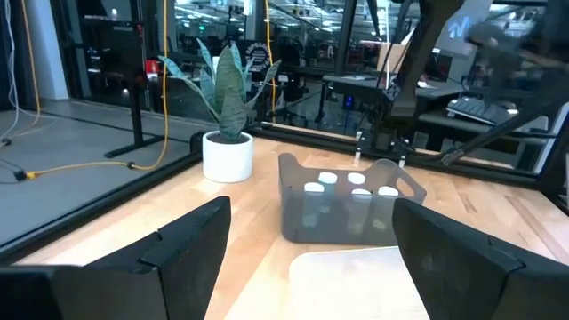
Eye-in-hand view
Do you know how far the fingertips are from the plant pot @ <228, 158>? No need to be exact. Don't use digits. forty-five centimetres
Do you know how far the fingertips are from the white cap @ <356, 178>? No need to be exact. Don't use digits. thirty-six centimetres
